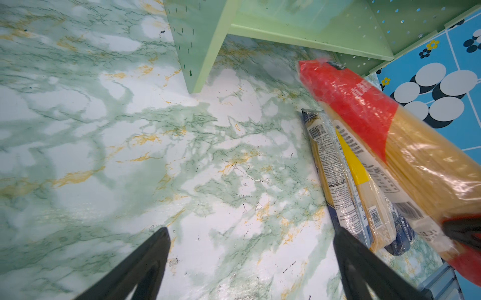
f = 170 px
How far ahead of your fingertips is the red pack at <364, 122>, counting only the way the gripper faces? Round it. The red pack at <364, 122>: 11 centimeters.
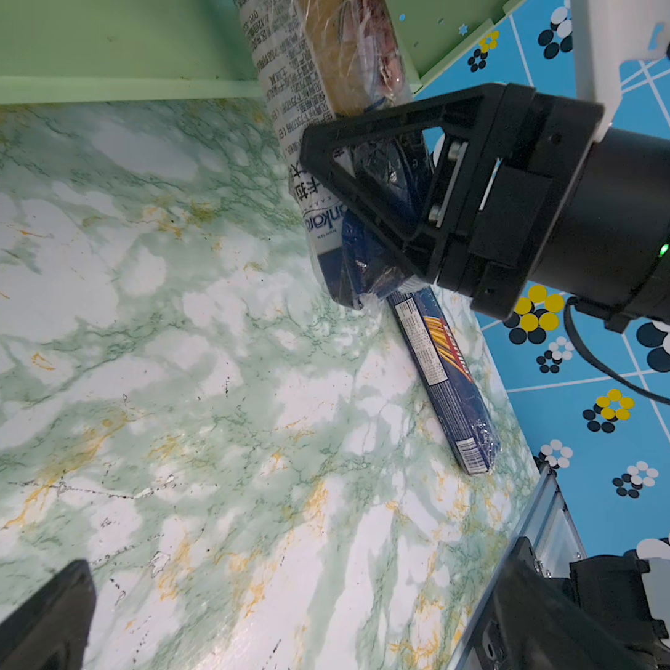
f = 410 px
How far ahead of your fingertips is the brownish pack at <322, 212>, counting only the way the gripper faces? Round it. The brownish pack at <322, 212>: 14 centimeters.
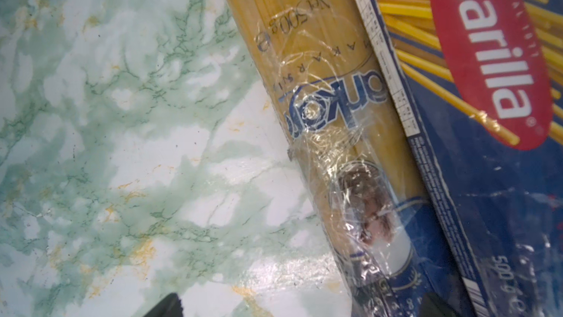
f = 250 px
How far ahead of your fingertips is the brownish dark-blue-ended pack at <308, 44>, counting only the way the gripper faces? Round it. The brownish dark-blue-ended pack at <308, 44>: 7 centimeters.
